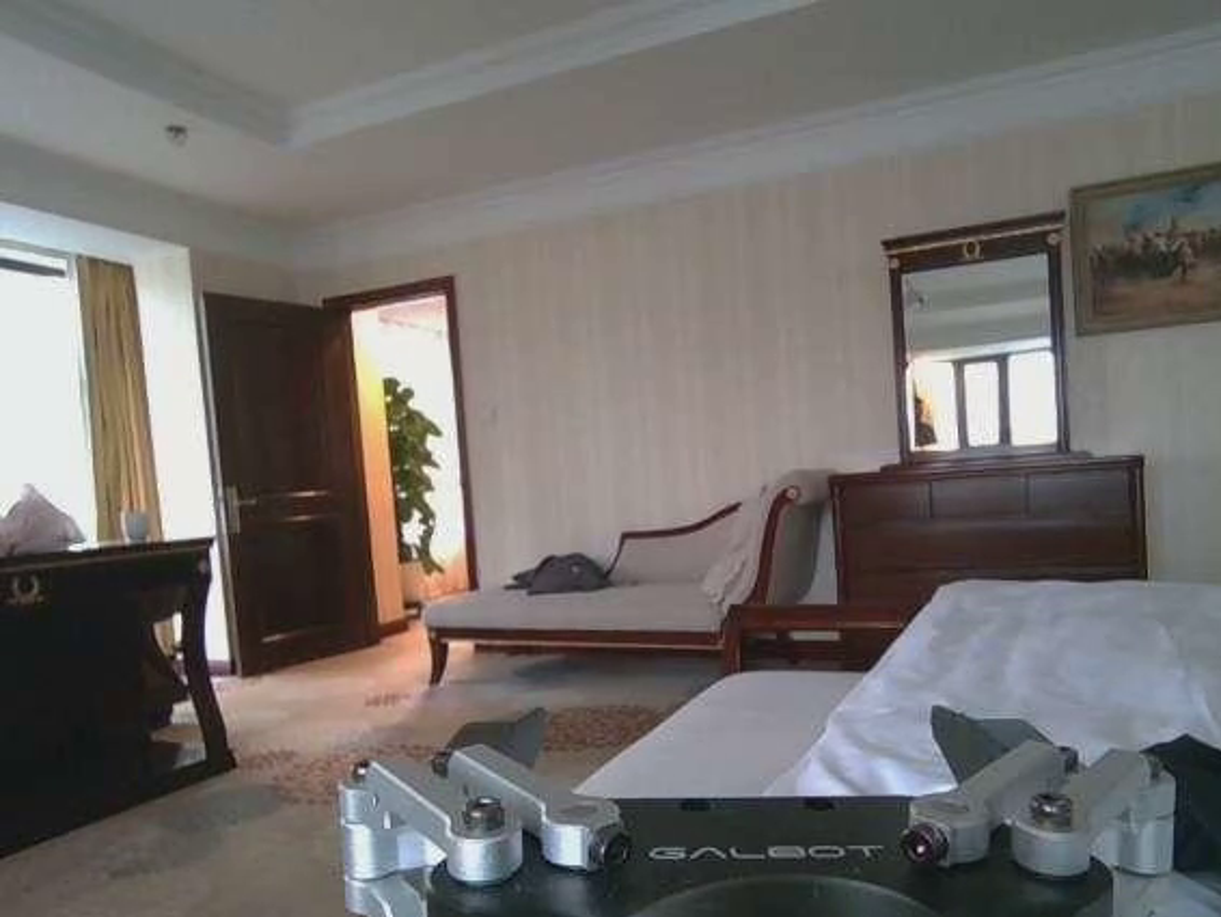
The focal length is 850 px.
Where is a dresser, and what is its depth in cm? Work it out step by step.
Position in the image: (917, 527)
Edges: (836, 541), (1144, 519)
Apparent size = √((1144 - 836)² + (541 - 519)²) = 309 px
Actual size ≈ 113.9 cm
Distance from the camera = focal length · actual size / apparent size = 850 · 113.9 / 309 = 313.3 cm
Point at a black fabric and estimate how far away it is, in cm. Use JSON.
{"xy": [564, 572], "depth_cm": 413.8}
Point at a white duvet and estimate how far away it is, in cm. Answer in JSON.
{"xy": [1109, 663], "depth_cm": 113.2}
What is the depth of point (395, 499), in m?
5.553
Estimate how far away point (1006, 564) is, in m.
3.267
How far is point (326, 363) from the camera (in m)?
4.846
